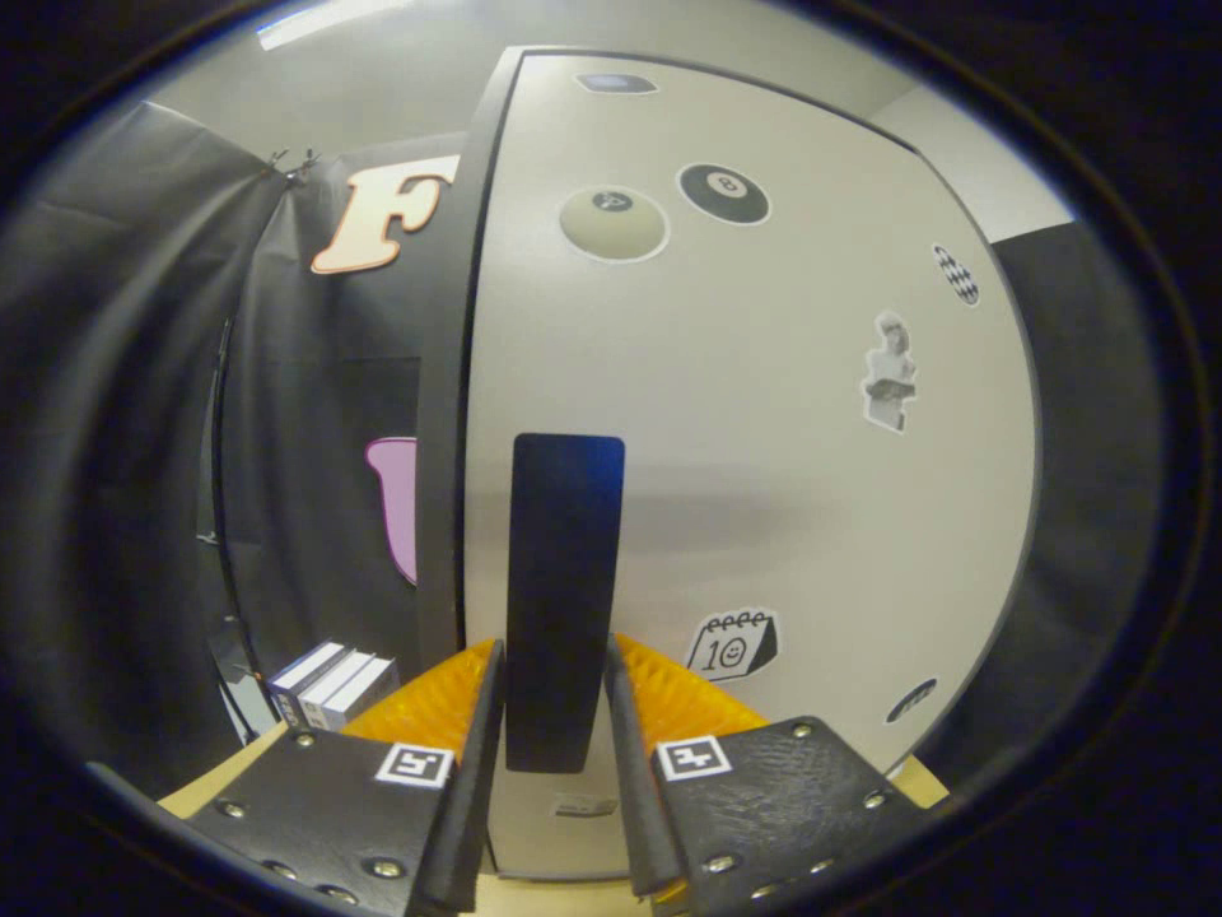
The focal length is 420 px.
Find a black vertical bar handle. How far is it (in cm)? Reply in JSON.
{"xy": [565, 466], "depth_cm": 11.0}
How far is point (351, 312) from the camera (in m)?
0.541
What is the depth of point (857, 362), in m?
0.140
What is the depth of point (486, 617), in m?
0.146
